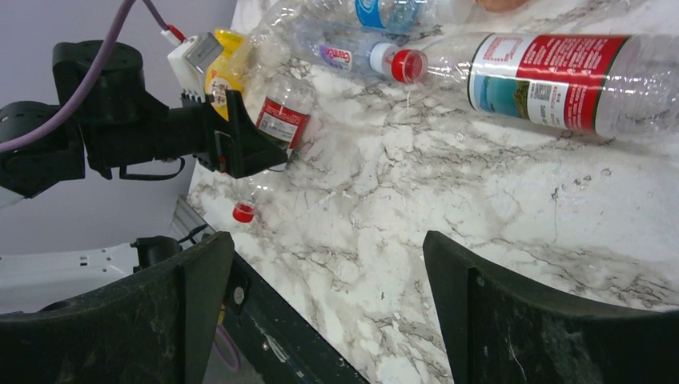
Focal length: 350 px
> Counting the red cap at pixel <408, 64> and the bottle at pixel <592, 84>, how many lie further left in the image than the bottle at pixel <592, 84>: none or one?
one
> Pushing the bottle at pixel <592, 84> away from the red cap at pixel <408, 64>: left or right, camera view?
right
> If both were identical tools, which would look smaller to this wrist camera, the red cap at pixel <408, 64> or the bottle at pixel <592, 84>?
the red cap
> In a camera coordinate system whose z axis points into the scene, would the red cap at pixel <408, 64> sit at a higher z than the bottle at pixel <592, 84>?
yes
